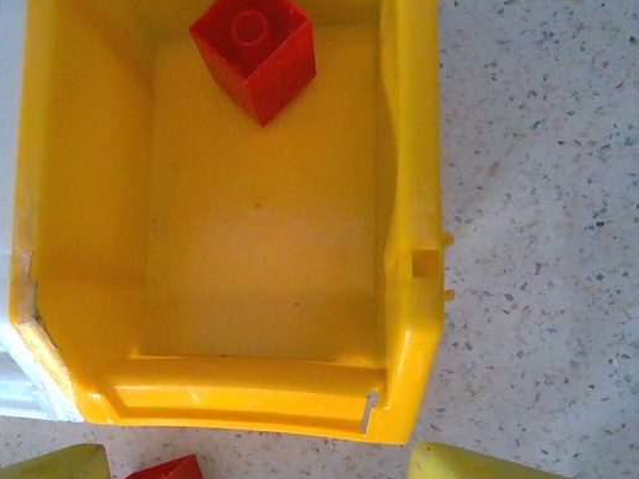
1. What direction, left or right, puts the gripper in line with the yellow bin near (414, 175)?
right
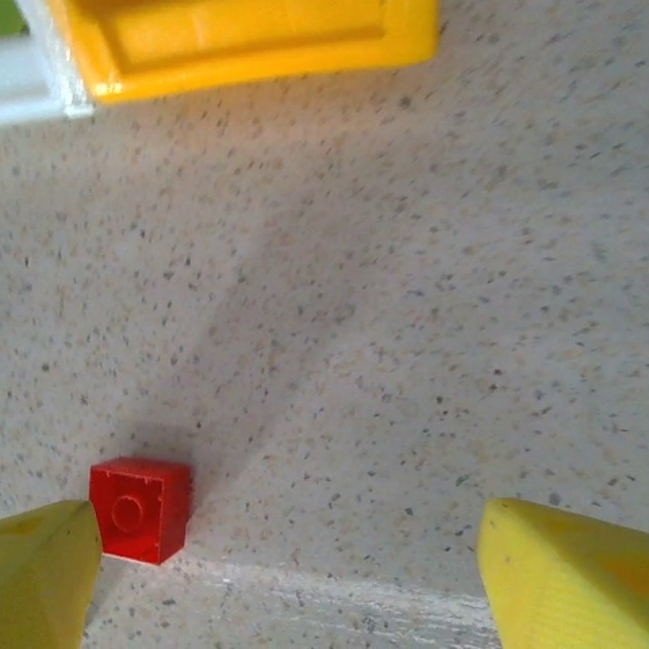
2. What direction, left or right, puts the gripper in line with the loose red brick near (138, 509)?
left
